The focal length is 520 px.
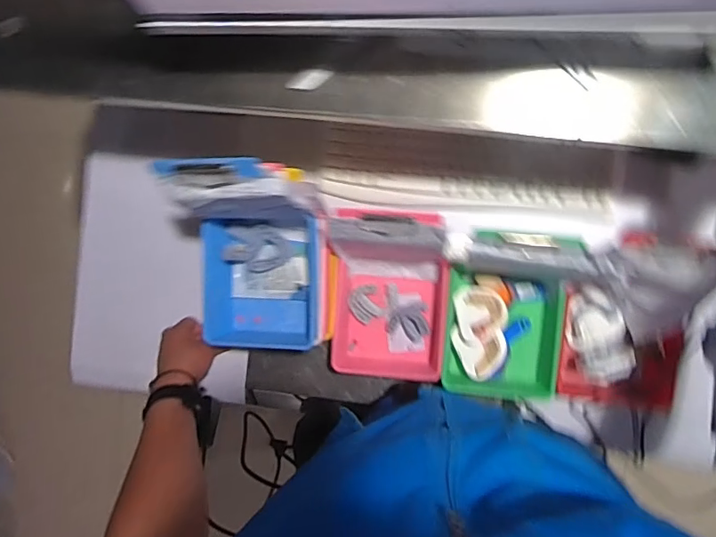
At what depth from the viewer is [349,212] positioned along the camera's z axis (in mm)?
585

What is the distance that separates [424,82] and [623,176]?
34.4 centimetres

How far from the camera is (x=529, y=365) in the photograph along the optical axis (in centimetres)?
72.2

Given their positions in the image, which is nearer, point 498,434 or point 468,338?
point 498,434

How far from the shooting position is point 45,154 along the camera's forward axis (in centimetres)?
158.7

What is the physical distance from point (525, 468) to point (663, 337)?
1.144 ft

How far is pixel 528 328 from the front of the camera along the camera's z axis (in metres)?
0.72

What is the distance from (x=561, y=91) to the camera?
50.4 centimetres

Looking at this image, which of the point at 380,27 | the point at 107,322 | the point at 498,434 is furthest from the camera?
the point at 107,322

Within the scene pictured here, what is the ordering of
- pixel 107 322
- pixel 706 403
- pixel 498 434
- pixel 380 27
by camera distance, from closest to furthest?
pixel 498 434
pixel 380 27
pixel 706 403
pixel 107 322

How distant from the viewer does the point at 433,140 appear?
0.71 metres

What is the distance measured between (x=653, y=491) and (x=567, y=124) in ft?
2.10

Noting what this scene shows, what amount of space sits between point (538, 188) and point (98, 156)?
65.3cm

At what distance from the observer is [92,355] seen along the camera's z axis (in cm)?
87.4

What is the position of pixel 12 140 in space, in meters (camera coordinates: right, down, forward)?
(-0.962, -0.359, 1.515)

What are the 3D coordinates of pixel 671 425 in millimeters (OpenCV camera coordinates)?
(453, 226, 715)

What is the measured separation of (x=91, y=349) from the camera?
870 millimetres

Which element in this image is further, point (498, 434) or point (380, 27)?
point (380, 27)

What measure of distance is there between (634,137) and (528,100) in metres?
0.11

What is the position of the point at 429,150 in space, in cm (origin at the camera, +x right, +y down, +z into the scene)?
(10.1, -16.6, 72.1)

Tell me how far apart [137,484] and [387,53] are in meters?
0.50

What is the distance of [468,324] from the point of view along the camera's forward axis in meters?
0.70

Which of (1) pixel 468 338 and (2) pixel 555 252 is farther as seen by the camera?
(1) pixel 468 338
